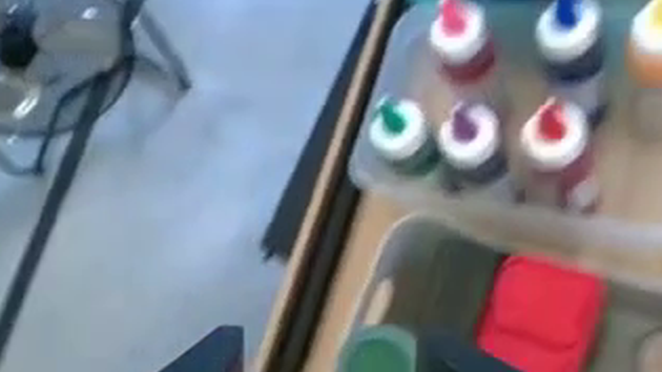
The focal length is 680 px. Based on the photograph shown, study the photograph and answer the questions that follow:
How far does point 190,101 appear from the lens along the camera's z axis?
1751mm

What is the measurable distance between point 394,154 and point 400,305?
0.274 feet

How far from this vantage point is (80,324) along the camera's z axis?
5.238 ft

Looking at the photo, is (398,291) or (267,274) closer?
(398,291)

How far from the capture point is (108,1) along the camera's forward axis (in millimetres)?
1591

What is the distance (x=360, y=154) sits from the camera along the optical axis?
41.7cm

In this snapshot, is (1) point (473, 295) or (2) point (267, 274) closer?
(1) point (473, 295)

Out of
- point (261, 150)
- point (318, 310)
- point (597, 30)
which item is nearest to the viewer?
point (597, 30)

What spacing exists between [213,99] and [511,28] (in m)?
1.351

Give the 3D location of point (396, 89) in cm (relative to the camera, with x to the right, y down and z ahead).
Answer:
(4.1, -6.2, 45.5)

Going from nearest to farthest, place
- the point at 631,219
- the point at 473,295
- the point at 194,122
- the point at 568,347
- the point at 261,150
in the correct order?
the point at 568,347
the point at 473,295
the point at 631,219
the point at 261,150
the point at 194,122

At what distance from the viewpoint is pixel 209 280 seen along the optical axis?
1508 mm

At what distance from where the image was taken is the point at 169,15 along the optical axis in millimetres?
1921

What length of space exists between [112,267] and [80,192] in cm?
26.9

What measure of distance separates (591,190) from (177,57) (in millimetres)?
1489

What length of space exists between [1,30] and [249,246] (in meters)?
0.770

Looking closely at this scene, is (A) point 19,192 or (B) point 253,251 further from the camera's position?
(A) point 19,192

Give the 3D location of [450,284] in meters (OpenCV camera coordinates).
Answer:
(0.059, 0.050, 0.348)

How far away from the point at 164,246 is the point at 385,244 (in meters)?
1.295

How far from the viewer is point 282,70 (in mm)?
1675

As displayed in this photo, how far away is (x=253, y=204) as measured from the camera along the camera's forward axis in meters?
1.547

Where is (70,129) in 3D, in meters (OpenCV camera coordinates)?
(-0.703, -0.152, 1.785)

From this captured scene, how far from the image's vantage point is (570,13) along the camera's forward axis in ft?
1.197
